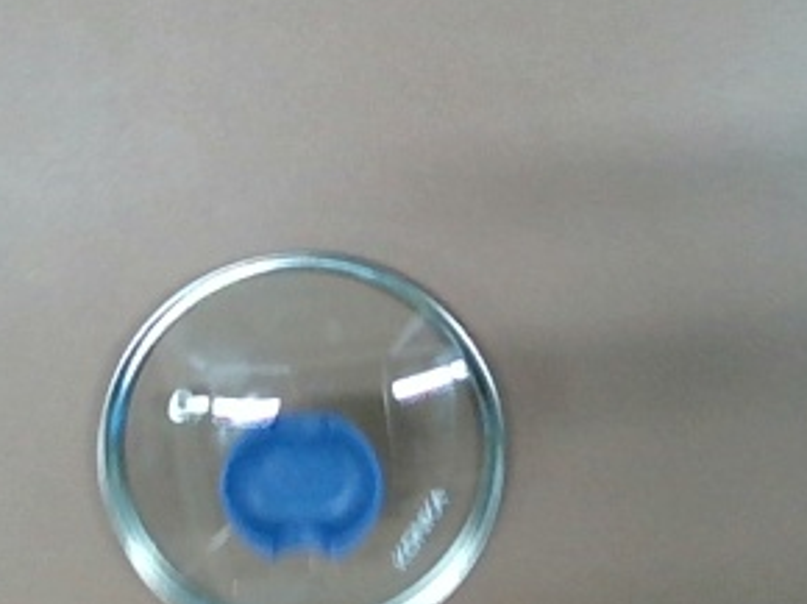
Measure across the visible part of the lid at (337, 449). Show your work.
Physical size ~ 17.1 cm
Opposite edges: (101, 449), (505, 449)
Apparent size = 505 - 101 = 404 px
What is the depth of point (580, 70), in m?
0.443
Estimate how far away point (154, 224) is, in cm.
45.1
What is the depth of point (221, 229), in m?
0.451
